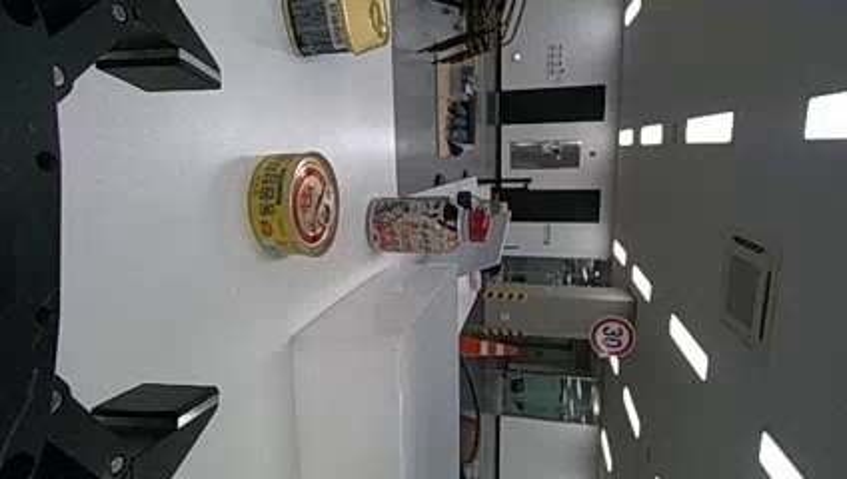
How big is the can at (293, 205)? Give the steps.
Physical size: about 6.7 cm
Edges: (293, 154), (293, 252)
Size in the image = 252 - 154 = 98 px
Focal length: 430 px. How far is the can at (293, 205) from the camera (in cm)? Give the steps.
Depth = focal length * physical size / size in the image = 430 * 6.7 / 98 = 29.4 cm
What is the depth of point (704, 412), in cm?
452.9
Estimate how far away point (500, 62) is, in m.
9.940
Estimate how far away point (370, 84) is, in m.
0.493
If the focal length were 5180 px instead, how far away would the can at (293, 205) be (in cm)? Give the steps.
Depth = focal length * physical size / size in the image = 5180 * 6.7 / 98 = 354.1 cm
